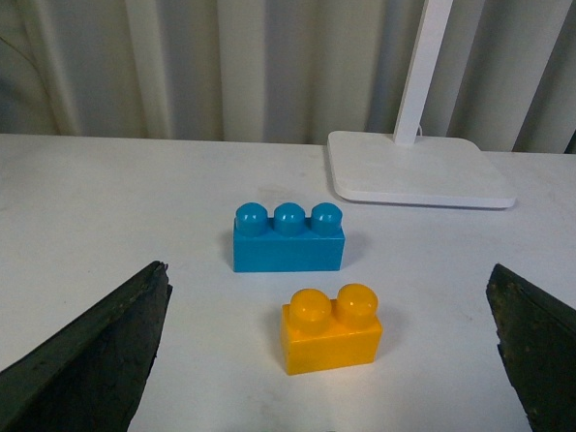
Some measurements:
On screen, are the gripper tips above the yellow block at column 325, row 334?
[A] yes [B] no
A
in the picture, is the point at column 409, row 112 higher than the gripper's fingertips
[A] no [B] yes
B
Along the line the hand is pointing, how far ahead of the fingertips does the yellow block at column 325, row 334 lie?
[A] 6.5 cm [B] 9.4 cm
B
